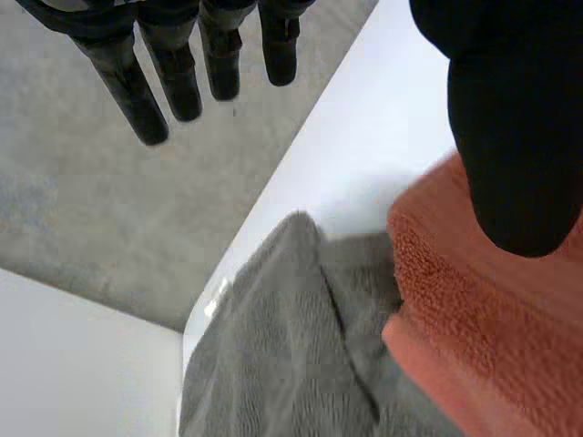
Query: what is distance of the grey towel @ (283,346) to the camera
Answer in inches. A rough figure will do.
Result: 9 inches
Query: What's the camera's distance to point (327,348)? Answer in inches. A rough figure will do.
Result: 8 inches
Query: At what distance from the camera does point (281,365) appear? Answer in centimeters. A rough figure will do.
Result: 23 centimeters
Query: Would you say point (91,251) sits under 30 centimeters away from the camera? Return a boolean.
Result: False
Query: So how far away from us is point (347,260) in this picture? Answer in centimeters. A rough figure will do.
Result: 20 centimeters
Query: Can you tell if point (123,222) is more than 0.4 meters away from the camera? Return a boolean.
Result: True
